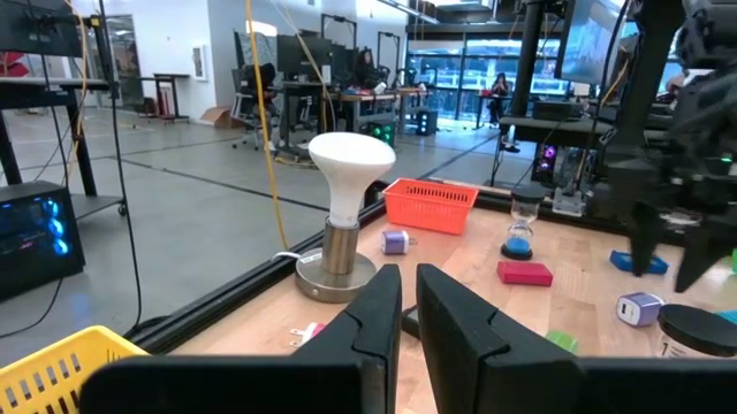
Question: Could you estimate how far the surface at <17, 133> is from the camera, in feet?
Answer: 13.1 ft

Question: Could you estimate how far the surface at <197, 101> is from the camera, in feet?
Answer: 18.7 ft

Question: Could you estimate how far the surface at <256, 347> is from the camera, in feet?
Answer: 1.1 ft

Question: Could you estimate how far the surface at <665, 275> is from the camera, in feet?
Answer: 1.7 ft

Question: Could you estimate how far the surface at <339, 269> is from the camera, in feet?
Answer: 1.4 ft

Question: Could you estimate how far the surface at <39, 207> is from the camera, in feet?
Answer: 6.0 ft

